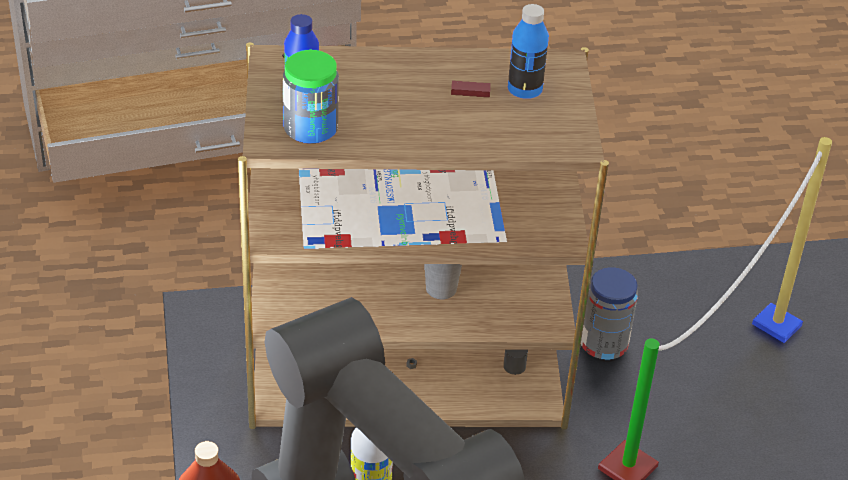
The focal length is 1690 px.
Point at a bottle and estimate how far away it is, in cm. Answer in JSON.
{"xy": [528, 54], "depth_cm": 238.7}
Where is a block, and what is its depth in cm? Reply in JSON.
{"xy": [470, 89], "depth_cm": 243.3}
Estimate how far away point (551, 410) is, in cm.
272.4
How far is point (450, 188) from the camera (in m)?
2.56
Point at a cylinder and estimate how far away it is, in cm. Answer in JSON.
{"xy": [515, 361], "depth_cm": 275.6}
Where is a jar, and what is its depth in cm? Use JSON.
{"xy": [609, 313], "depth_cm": 275.3}
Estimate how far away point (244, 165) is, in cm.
231.6
